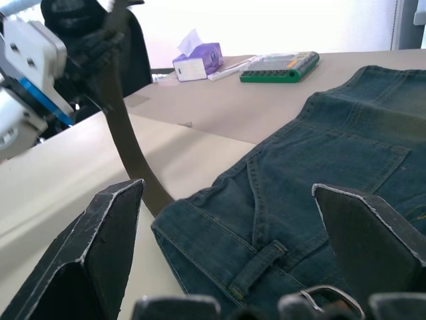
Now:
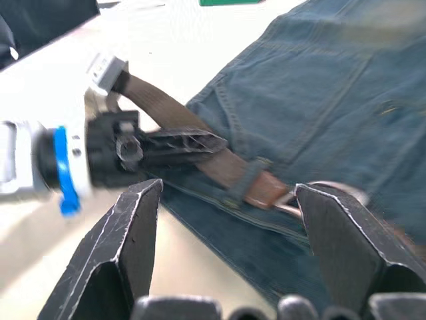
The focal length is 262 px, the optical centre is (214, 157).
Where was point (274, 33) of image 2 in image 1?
[312, 111]
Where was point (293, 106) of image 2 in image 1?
hidden
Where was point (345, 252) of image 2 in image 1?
on the gripper
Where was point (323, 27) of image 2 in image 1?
[362, 112]
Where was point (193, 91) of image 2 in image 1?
[227, 164]
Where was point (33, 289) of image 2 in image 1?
out of view
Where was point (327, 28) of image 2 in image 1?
[365, 113]
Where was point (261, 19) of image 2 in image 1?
[302, 97]
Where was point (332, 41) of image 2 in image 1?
[370, 128]
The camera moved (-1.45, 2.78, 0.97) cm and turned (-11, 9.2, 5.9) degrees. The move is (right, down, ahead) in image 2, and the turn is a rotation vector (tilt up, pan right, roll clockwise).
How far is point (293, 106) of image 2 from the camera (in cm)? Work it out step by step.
In image 1: hidden, so can't triangulate
Estimated depth: about 25.1 cm
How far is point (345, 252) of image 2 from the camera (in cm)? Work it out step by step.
In image 1: it moves with the camera, so can't triangulate
Estimated depth: about 7.3 cm
